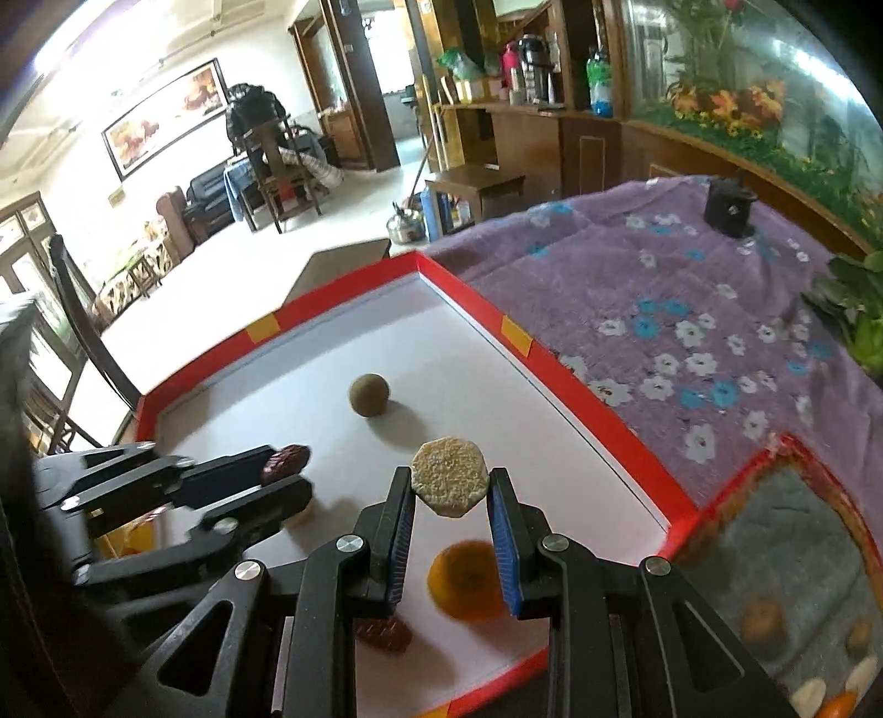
Input: To focus on the orange at (464,581) instead of the brown ball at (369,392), should a photographer set the lens nearer or farther?
Output: Nearer.
Input: If the photo is rotated 90 degrees clockwise, which ends up farther right: the brown ball or the orange at (464,581)?
Output: The brown ball.
Input: Which of the brown ball or the orange at (464,581) could a straight wire from the camera reach using the shorter length?
Output: The orange.
